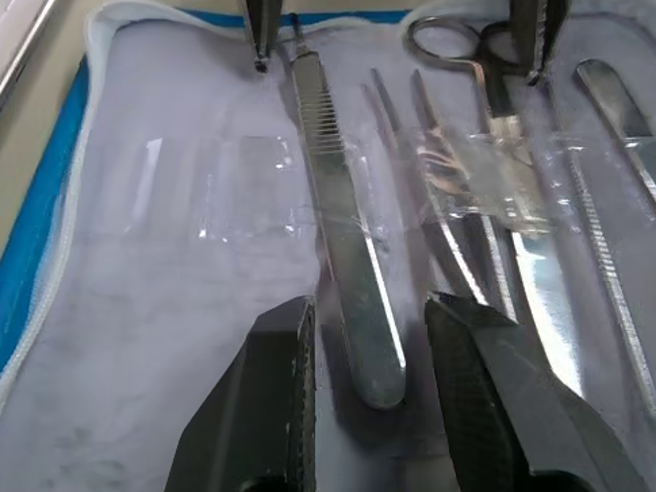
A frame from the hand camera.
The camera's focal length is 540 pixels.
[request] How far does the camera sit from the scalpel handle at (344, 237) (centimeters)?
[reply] Depth: 11.9 cm.
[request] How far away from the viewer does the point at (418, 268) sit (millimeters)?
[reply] The point at (418, 268) sits about 114 mm away.
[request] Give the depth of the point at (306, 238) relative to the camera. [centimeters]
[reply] 11.9 cm or so.
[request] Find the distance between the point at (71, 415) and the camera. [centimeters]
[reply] Estimated at 8.8 cm.
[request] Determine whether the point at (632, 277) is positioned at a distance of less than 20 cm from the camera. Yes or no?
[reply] yes
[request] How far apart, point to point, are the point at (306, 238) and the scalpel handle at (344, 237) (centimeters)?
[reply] Somewhere around 0.8 cm.
